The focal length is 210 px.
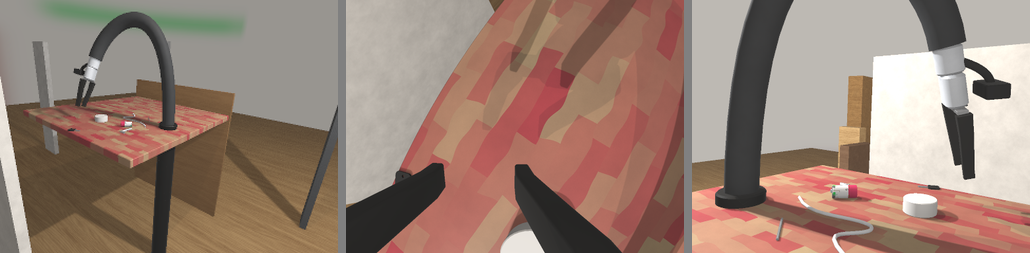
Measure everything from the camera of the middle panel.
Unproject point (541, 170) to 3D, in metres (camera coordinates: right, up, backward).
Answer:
(0.027, -0.044, -0.205)

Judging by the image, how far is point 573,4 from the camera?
0.722 ft

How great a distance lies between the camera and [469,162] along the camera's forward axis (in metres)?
0.22

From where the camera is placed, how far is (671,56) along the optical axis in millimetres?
189

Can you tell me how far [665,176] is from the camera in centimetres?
17.8

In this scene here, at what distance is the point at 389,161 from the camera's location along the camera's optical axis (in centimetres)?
63.1

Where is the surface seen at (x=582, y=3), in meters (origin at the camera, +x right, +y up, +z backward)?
(0.086, 0.153, -0.218)

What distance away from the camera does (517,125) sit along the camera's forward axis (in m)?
0.22

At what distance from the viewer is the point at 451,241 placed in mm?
214

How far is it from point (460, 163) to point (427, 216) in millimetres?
84

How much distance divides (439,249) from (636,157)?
253 mm

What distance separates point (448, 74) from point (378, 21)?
0.36m

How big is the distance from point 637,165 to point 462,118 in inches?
7.76

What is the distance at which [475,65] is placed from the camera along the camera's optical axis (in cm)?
23.4

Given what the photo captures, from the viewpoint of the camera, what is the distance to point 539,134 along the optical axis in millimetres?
210

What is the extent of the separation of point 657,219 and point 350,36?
0.59 m

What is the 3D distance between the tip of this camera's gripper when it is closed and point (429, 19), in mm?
509

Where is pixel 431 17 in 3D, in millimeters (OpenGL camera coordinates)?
(-225, 296, -476)

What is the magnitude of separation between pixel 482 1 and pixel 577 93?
1.928 ft
